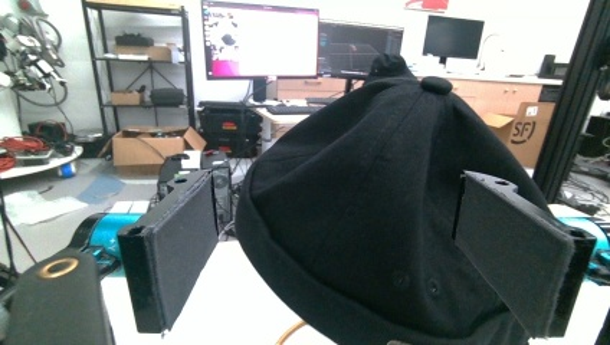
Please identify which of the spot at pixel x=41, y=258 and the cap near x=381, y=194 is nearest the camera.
The cap near x=381, y=194
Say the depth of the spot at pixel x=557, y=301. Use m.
Approximately 0.065 m
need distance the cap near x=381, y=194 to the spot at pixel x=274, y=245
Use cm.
Approximately 5.9 cm
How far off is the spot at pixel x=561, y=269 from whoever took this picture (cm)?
Approximately 6.3 cm
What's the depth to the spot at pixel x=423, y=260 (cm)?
Approximately 13.6 cm
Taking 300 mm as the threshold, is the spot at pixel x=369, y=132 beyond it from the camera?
No
